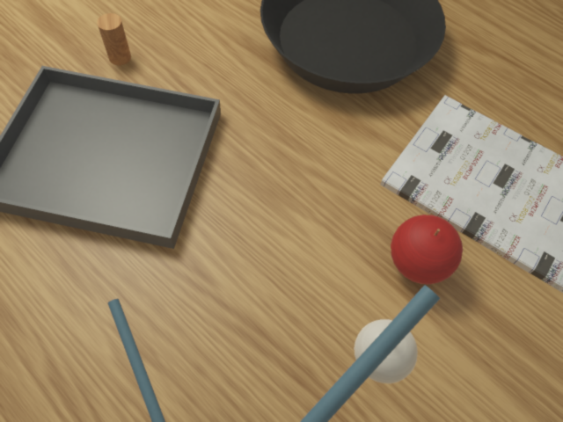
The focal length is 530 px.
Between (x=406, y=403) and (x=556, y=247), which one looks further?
(x=556, y=247)

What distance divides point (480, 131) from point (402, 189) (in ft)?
0.443

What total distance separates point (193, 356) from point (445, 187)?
330 millimetres

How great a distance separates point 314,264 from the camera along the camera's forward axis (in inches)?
21.91

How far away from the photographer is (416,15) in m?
0.727

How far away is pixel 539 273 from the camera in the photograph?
1.810 ft

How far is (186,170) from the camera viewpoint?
0.604m

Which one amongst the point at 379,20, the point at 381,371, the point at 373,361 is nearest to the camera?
the point at 373,361

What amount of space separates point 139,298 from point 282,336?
0.149 metres

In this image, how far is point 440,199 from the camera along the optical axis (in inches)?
23.21

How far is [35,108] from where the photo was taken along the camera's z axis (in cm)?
63.9

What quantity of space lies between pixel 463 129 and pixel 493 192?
0.090 m

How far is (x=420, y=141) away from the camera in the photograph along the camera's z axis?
627 millimetres

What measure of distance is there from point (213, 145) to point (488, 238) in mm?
327

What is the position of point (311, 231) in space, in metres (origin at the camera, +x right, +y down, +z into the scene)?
(0.033, 0.023, 0.575)

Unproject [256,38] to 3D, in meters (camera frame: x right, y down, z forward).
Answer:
(-0.034, -0.234, 0.716)

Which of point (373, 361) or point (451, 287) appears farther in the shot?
point (451, 287)

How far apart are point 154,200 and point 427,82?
381 millimetres

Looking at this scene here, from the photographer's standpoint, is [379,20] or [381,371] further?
[379,20]

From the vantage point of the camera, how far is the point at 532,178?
0.608 metres

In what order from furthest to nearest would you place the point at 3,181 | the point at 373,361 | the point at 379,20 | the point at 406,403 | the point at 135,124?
the point at 379,20, the point at 135,124, the point at 3,181, the point at 406,403, the point at 373,361

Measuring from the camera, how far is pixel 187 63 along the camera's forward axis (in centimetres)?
68.9

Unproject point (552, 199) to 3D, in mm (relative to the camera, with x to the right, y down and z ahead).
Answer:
(306, -13, 595)
